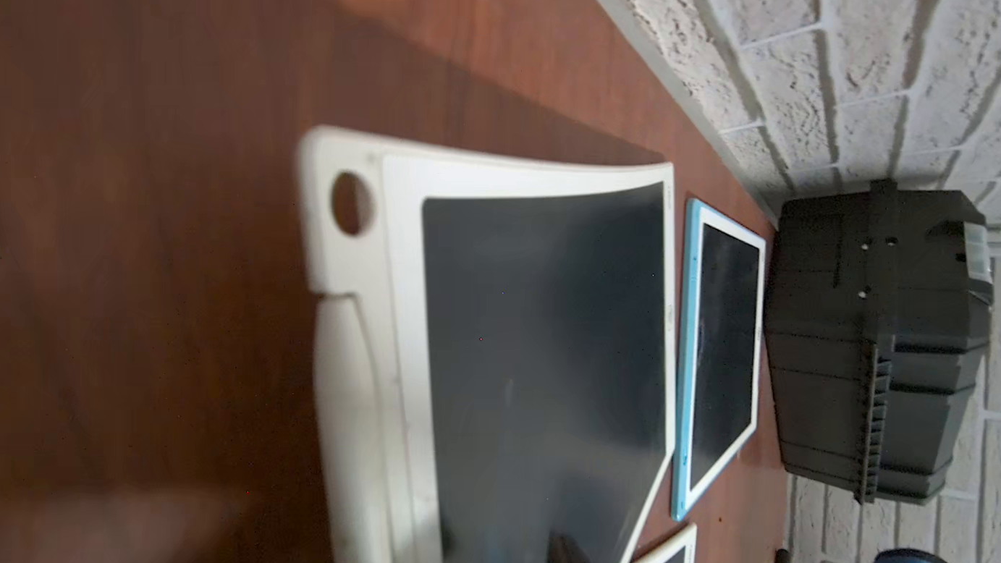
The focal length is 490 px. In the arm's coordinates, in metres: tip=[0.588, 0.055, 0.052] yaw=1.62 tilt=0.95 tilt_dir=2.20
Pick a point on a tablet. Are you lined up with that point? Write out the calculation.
Tablet: pixel (722, 263)
Going straight down, the gripper lands at: (442, 544)
Offset right in the image ≈ 0.322 m
Offset up in the image ≈ 0.058 m
Image right, in the arm's axes = (cos(yaw), sin(yaw)) = (cos(1.62), sin(1.62)) = (-0.049, 0.999)
Image up, in the arm's axes = (-sin(yaw), cos(yaw)) = (-0.999, -0.049)
Move = offset right × image right + offset up × image up = 0.322 × (-0.049, 0.999) + 0.058 × (-0.999, -0.049) = (-0.074, 0.319) m
Goal = tip + move = (0.588, 0.055) + (-0.074, 0.319) = (0.514, 0.374) m
Length of the move = √((-0.074)² + 0.319²) = 0.327 m
Lined up (within 0.02 m)? 0.327 ≥ 0.02, so no
